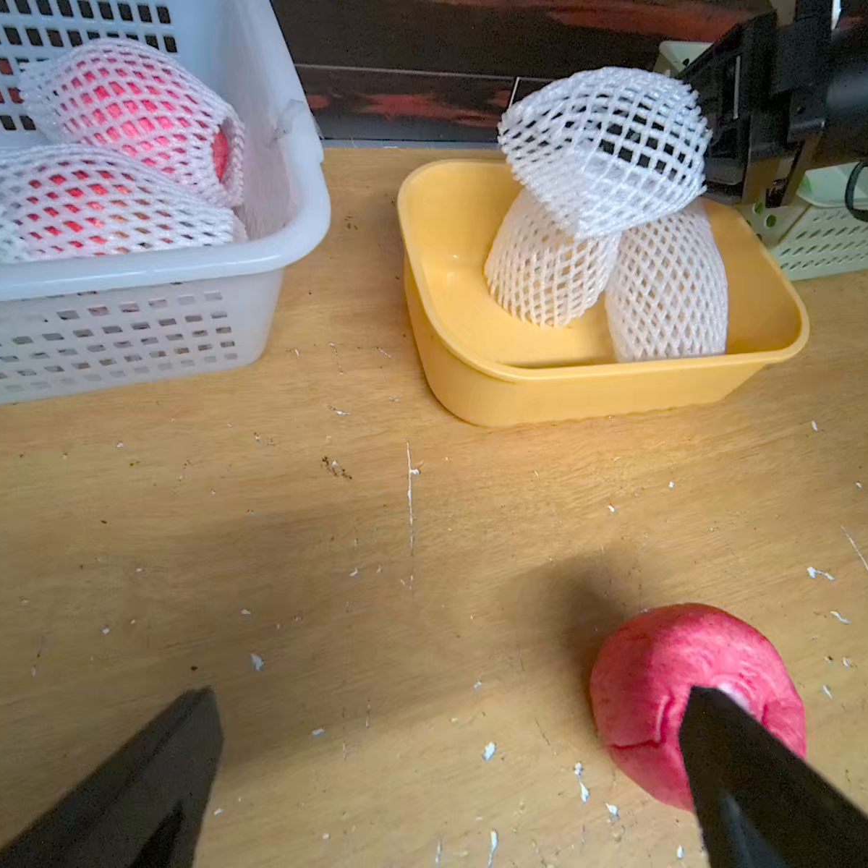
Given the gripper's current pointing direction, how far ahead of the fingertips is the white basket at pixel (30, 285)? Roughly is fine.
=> About 10 cm.
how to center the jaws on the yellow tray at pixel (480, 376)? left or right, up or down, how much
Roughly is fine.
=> Right 2 cm, up 1 cm.
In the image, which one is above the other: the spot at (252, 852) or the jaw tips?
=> The jaw tips.
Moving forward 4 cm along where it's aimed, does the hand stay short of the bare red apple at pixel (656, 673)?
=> Yes.
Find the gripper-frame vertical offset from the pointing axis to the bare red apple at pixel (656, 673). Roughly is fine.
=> Down 6 cm.
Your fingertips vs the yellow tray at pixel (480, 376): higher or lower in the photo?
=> Lower.
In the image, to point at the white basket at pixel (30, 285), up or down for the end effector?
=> Up.
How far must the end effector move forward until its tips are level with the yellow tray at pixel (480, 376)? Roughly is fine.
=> About 16 cm.
